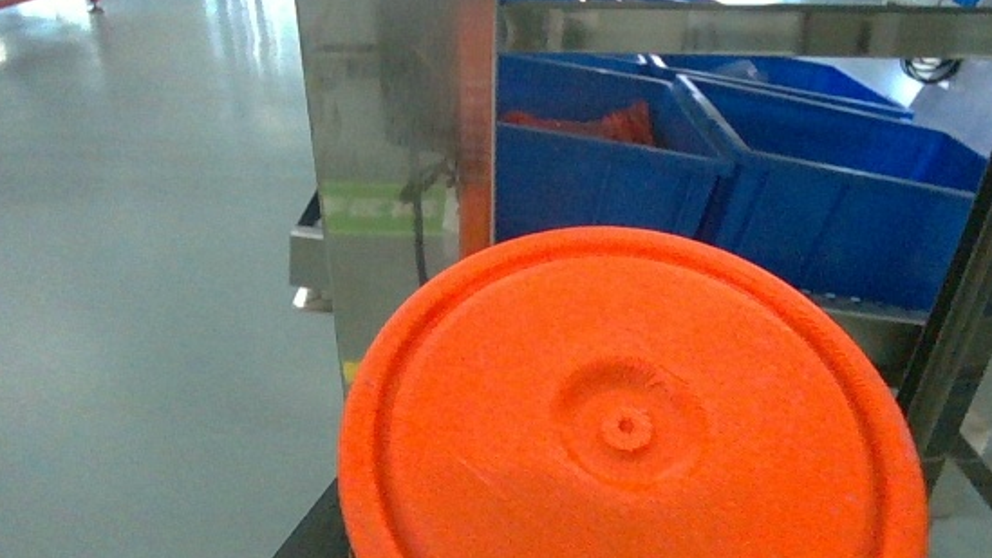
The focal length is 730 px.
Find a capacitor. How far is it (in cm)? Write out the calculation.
Pixel: (631, 459)
Edges: (338, 468), (920, 468)
Span in the image = 920 - 338 = 582 px
Physical span ≈ 5.2 cm
Depth = focal length * physical span / span in the image = 730 * 5.2 / 582 = 6.5 cm
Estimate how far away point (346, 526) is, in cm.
6.4
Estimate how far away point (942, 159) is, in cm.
113.3
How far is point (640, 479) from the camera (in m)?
0.06
